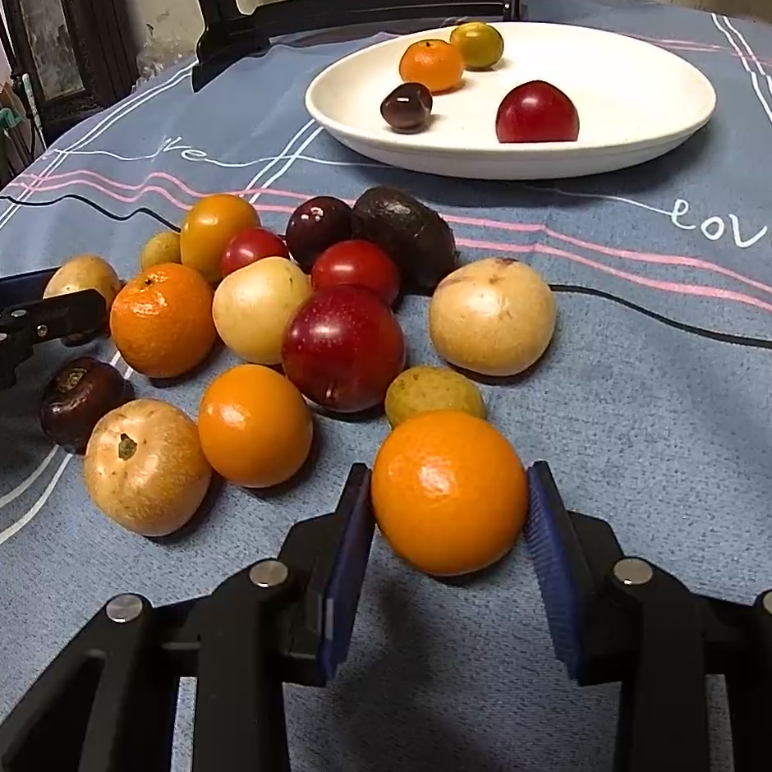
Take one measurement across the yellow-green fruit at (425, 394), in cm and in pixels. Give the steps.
Actual size ≈ 2.7 cm
Edges: (385, 399), (478, 389)
Size in pixels = √((478 − 385)² + (399 − 389)²) = 94 px
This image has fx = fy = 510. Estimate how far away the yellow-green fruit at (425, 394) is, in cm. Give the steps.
Depth = focal length × actual size ÷ size in pixels = 510 × 2.7 ÷ 94 = 14.6 cm
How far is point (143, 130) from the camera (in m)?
0.377
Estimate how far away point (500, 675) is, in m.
0.102
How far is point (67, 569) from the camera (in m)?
0.124
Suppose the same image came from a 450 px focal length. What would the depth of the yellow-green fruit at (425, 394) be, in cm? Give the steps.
Depth = focal length × actual size ÷ size in pixels = 450 × 2.7 ÷ 94 = 12.9 cm
